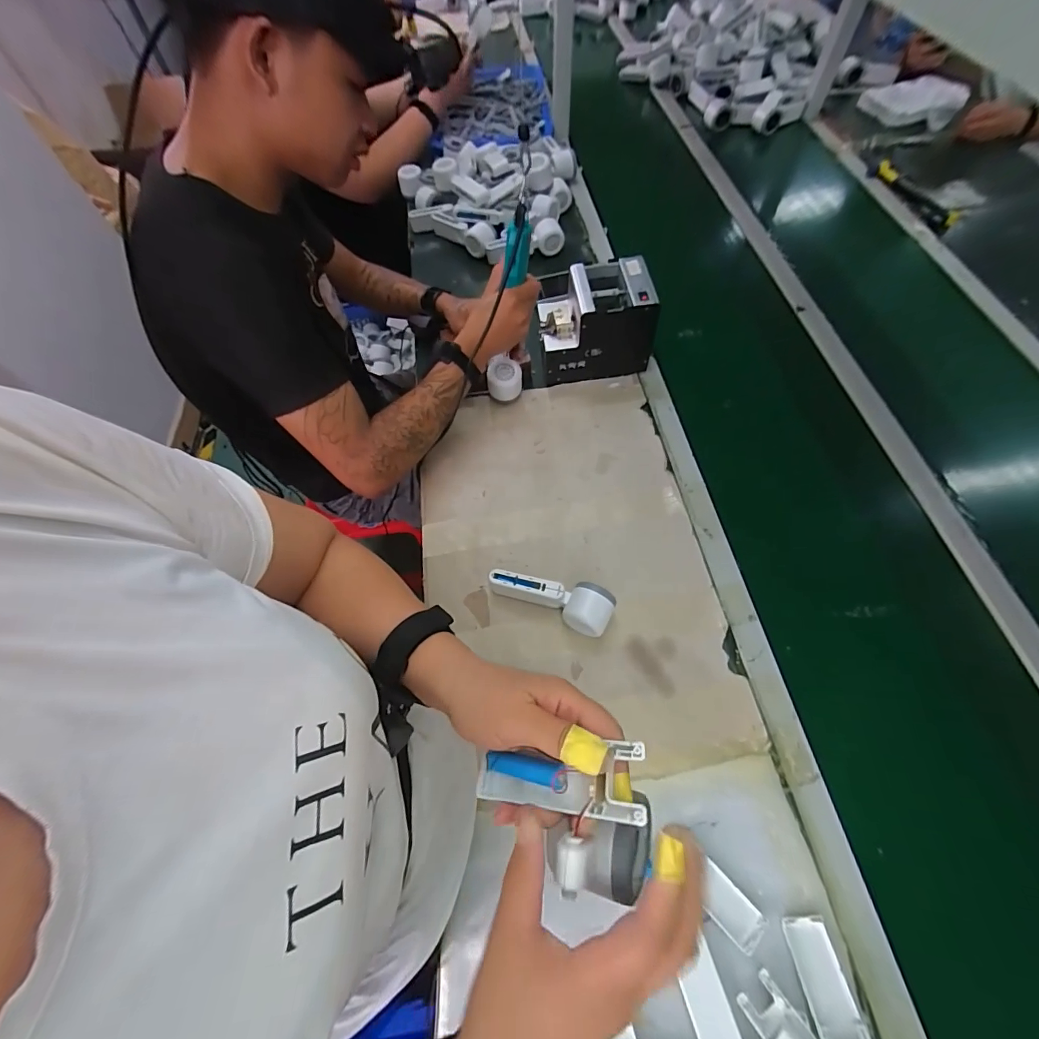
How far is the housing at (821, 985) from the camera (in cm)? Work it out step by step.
Edge pixels: (799, 917), (846, 1038)
True size ≈ 12.1 cm
Size in the image = √((846 − 799)² + (1038 − 917)²) = 130 px
Focal length ≈ 450 px
Depth = focal length × true size / size in the image = 450 × 12.1 / 130 = 41.9 cm
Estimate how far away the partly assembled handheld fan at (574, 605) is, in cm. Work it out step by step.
Edge pixels: (491, 569), (607, 626)
True size ≈ 17.6 cm
Size in the image = √((607 − 491)² + (626 − 569)²) = 129 px
Depth = focal length × true size / size in the image = 450 × 17.6 / 129 = 61.4 cm
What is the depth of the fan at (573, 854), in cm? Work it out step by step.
Edge pixels: (479, 799), (647, 799)
True size ≈ 10.1 cm
Size in the image = 647 − 479 = 168 px
Depth = focal length × true size / size in the image = 450 × 10.1 / 168 = 27.1 cm
